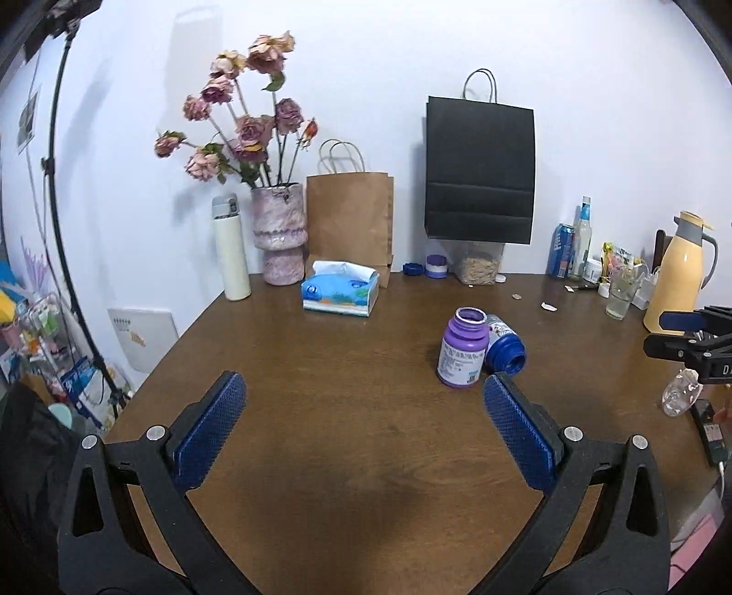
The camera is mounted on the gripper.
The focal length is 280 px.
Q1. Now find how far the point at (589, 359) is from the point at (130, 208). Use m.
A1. Approximately 1.285m.

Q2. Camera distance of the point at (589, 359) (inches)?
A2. That's 14.8in.

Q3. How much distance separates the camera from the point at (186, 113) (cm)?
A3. About 42.3cm.

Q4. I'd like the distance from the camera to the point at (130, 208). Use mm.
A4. 670mm.

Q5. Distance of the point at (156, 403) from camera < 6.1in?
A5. No.

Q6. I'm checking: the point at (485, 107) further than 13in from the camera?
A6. Yes.

